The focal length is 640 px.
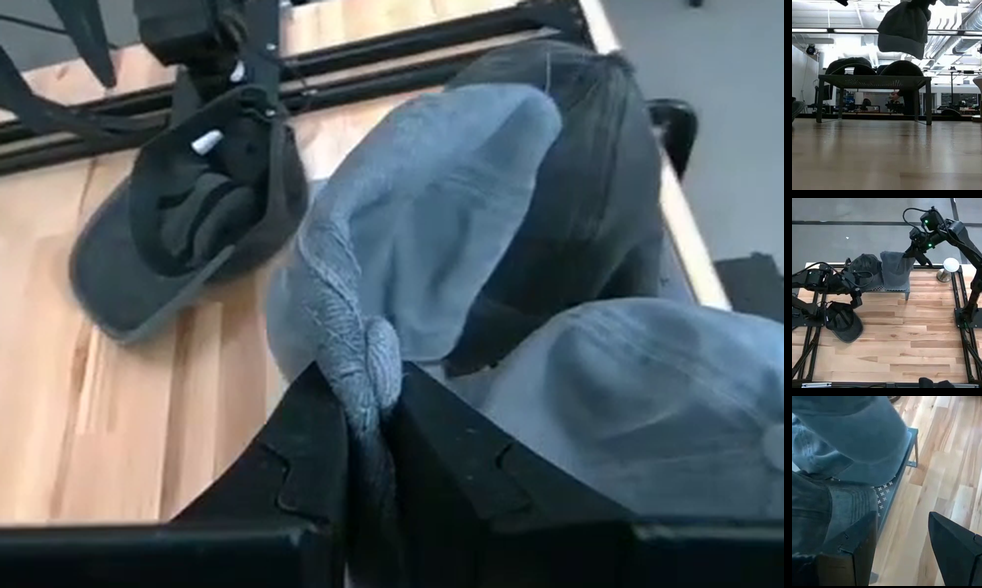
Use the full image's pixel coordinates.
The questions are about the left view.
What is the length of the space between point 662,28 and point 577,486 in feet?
6.74

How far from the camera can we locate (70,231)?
65.5 cm

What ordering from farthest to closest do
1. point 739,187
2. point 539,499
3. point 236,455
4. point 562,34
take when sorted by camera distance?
point 739,187 > point 562,34 > point 236,455 > point 539,499

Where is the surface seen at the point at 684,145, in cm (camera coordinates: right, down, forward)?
(25.4, -13.2, 59.4)

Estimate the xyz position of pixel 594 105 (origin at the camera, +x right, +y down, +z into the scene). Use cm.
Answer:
(10.1, -9.5, 33.5)

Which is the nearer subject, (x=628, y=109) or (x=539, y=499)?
(x=539, y=499)

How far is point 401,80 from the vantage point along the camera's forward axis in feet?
2.21

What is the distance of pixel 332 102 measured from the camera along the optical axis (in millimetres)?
688

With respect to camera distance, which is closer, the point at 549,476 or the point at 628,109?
the point at 549,476

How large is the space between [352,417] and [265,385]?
0.47m

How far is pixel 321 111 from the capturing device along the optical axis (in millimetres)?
688

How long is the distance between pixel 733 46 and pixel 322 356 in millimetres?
2011

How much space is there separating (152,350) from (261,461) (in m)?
0.54

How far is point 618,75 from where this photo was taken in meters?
0.34

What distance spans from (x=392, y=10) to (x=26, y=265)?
506mm

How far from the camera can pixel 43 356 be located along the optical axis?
22.81 inches

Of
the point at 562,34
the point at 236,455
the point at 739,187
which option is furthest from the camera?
the point at 739,187

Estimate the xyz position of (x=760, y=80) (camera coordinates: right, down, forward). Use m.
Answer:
(0.913, -0.537, 1.700)

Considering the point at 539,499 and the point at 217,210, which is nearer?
the point at 539,499

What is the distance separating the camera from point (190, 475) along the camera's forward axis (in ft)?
1.65

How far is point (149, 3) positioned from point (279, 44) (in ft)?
0.64

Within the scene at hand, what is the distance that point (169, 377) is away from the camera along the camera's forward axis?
55.1cm

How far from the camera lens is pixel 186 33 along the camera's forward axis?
568mm
